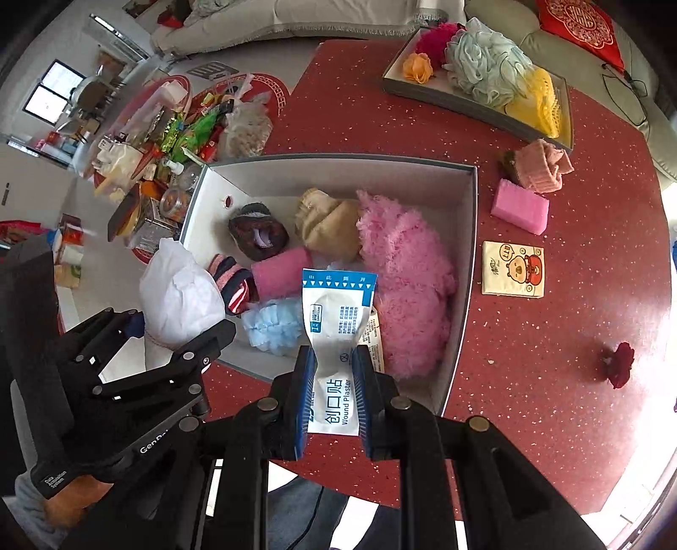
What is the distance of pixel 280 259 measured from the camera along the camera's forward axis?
291 mm

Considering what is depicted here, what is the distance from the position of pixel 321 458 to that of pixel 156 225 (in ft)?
2.065

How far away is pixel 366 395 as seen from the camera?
82 mm

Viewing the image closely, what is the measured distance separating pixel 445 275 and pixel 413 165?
0.097 meters

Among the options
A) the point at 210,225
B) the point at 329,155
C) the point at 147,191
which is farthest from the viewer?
the point at 147,191

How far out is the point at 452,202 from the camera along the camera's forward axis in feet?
0.786

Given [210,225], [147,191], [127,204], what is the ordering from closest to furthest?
[210,225] → [127,204] → [147,191]

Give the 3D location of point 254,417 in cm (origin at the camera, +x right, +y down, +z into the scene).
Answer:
(-2.3, 3.9, 6.9)

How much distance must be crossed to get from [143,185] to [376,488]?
1.005 metres

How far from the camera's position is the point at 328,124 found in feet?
1.081

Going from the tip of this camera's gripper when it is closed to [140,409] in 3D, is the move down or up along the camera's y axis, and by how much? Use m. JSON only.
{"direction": "down", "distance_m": 0.023}

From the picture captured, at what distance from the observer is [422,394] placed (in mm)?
220

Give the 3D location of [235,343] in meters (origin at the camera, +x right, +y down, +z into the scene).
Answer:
(-0.119, 0.067, 0.299)

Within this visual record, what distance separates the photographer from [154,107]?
0.572 m

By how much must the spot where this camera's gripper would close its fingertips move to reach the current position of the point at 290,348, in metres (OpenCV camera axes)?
(-0.048, 0.031, 0.157)

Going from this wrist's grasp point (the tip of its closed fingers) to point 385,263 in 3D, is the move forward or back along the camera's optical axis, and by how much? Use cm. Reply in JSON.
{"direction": "forward", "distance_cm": 8.6}

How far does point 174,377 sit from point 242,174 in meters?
0.239

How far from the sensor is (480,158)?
0.859ft

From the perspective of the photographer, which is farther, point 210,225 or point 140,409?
point 210,225

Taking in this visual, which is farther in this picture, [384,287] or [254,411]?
[384,287]

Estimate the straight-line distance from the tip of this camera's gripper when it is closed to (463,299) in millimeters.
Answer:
108

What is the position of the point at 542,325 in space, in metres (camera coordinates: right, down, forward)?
(0.237, 0.041, 0.220)

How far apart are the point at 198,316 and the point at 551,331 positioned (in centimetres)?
34.0

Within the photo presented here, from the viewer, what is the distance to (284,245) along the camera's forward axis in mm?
300

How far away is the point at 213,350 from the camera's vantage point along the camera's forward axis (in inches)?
5.88

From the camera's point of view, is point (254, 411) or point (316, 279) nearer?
point (254, 411)

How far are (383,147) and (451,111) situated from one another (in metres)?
0.127
